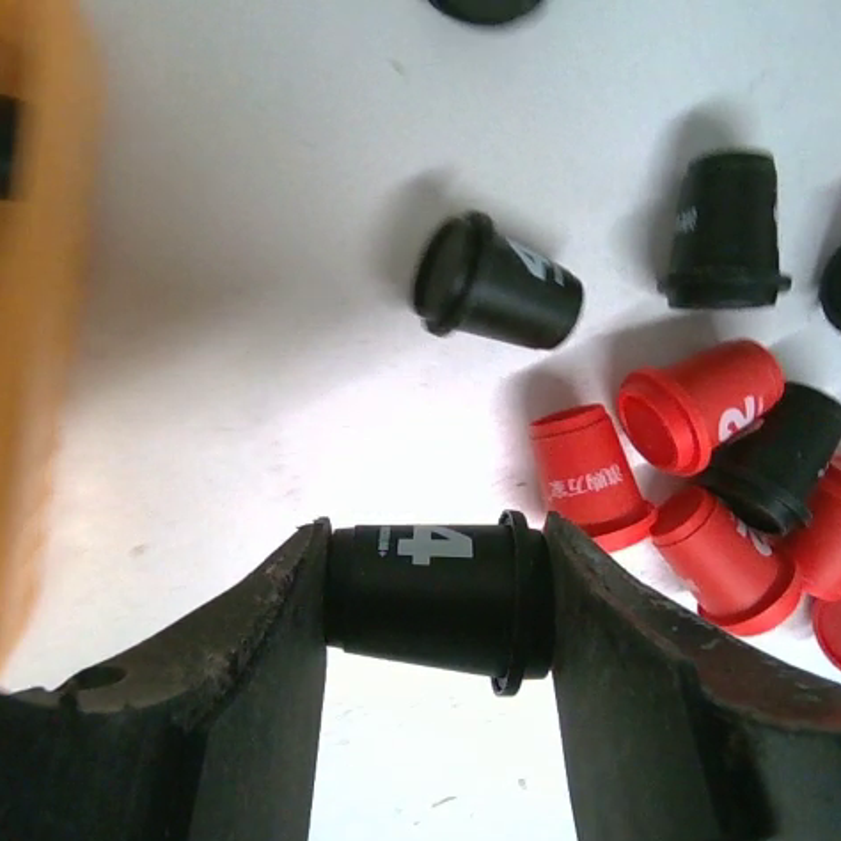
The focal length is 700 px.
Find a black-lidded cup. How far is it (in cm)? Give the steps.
Position in the image: (485, 284)
Endpoints: (427, 252), (560, 343)
Apparent size = sqrt((560 - 427)^2 + (343 - 252)^2) = 161 px
True size ≈ 4.7 cm
Depth = focal length * true size / apparent size = 700 * 4.7 / 161 = 20.4 cm
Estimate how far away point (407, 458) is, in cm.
22.8
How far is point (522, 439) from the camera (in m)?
0.23
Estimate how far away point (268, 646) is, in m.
0.09
